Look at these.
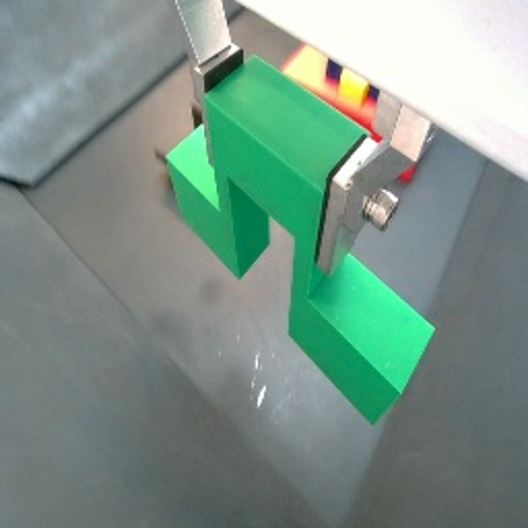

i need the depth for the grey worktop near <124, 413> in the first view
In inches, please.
About 10.9 in
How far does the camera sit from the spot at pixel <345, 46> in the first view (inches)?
About 2.9 in
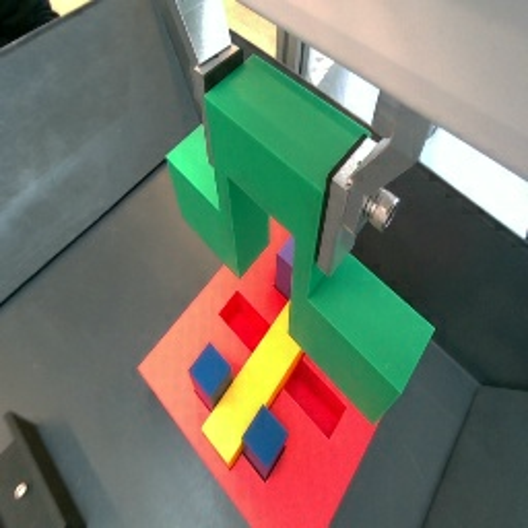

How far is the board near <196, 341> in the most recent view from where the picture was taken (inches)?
About 14.9 in
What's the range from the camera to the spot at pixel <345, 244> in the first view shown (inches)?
About 5.1 in
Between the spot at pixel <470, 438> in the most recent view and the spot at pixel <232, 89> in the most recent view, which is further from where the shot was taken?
The spot at pixel <470, 438> in the most recent view
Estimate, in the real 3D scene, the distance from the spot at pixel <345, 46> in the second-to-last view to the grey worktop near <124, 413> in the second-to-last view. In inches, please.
About 11.0 in
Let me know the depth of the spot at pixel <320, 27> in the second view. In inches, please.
About 3.0 in
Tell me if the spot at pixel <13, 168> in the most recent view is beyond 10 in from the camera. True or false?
True
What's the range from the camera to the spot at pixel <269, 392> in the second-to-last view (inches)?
About 13.8 in
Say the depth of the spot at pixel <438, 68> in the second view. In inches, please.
About 2.5 in
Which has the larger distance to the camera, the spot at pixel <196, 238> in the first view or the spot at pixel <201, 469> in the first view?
The spot at pixel <196, 238> in the first view
